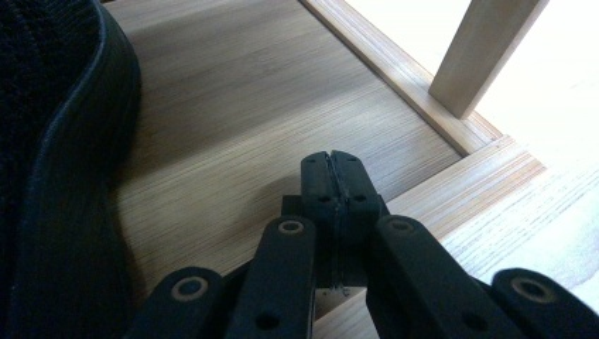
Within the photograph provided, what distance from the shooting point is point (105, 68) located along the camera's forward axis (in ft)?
0.381

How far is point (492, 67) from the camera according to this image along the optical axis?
108mm

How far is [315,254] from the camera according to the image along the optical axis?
6.9cm

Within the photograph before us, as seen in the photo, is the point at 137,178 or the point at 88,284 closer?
the point at 88,284

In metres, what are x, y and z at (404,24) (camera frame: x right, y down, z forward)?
(0.063, -0.087, 0.183)

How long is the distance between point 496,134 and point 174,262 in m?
0.132

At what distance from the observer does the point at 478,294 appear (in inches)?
2.00

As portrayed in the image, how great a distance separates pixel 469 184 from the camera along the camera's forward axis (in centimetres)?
11.3

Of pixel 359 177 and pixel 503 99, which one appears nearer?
pixel 359 177

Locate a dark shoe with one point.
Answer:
(50, 175)

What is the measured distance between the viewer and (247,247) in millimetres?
104

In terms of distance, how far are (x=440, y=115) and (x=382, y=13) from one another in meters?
0.095

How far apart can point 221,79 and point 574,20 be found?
22.0 centimetres

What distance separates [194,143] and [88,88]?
4.0 cm

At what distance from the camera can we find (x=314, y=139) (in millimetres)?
129

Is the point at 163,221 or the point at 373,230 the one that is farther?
the point at 163,221

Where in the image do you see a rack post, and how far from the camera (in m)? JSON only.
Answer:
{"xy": [485, 48], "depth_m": 0.106}

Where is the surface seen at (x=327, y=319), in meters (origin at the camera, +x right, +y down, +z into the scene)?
(0.008, 0.044, 0.090)

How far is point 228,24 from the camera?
0.171 metres
